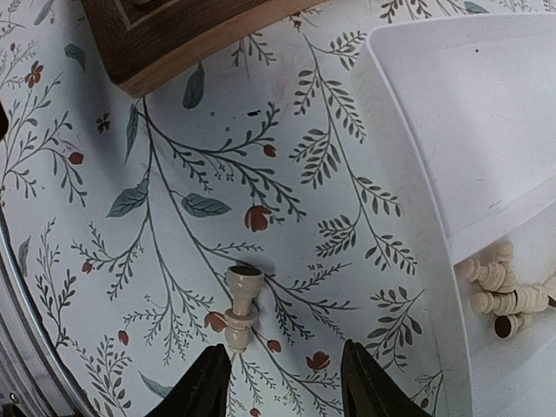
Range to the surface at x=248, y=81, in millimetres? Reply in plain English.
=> The z-distance from the camera to the surface at x=248, y=81 is 138 millimetres.
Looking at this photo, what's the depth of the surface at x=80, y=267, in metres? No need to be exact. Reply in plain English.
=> The surface at x=80, y=267 is at a depth of 0.14 metres.
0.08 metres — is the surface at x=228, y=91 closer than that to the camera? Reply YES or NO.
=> NO
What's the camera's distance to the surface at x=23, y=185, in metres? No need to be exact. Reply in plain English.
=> The surface at x=23, y=185 sits 0.14 metres from the camera.
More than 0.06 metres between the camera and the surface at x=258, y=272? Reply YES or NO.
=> YES
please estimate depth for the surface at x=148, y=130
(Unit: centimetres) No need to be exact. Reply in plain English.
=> Measured from the camera, the surface at x=148, y=130 is 14 centimetres away.
